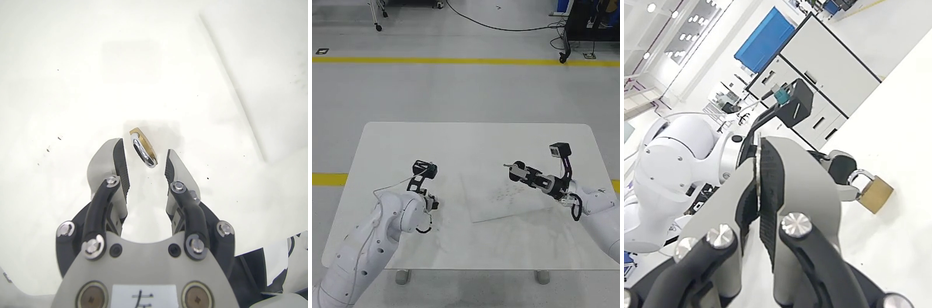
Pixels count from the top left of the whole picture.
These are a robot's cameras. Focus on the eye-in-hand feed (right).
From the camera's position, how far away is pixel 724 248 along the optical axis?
8.3cm

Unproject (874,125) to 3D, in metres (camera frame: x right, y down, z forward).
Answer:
(0.185, -0.056, 0.581)

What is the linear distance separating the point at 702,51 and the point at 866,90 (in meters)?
4.47

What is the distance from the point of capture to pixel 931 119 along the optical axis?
443 mm

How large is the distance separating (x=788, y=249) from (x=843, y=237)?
14.32 inches

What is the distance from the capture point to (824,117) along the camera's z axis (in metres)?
2.44

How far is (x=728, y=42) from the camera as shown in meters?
5.92

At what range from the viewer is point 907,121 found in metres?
0.49

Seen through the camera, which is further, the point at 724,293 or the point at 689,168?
the point at 689,168

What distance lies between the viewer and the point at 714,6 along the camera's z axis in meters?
6.00

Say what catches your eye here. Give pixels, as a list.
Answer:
- key (759, 166)

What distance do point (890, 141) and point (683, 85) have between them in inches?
236.69

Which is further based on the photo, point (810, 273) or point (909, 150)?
point (909, 150)

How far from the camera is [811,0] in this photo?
19.817 ft

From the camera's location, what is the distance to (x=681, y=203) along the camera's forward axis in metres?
0.41

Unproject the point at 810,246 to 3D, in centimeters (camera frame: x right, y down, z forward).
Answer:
(1.0, 2.6, 8.3)

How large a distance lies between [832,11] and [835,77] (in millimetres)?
4534

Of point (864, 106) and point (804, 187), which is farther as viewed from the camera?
point (864, 106)
